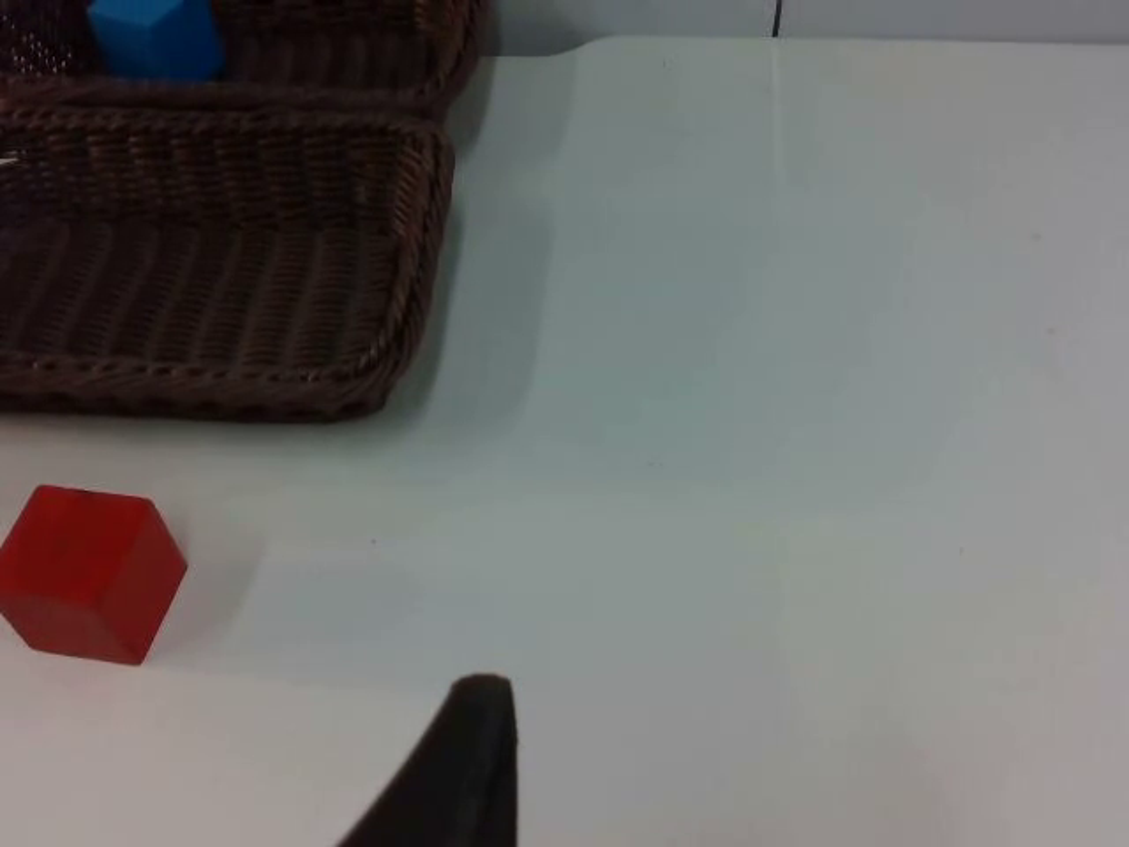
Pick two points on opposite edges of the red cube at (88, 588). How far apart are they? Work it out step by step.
True size ≈ 6.6 cm
Edges: (79, 657), (102, 493)
Size in pixels = √((102 − 79)² + (657 − 493)²) = 166 px
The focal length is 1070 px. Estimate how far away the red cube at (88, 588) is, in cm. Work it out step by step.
Depth = focal length × true size / size in pixels = 1070 × 6.6 / 166 = 42.5 cm
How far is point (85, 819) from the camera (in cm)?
39.3
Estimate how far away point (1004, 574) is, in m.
0.447
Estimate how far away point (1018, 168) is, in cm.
61.9
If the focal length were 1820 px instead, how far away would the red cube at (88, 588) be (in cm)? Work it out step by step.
Depth = focal length × true size / size in pixels = 1820 × 6.6 / 166 = 72.4 cm
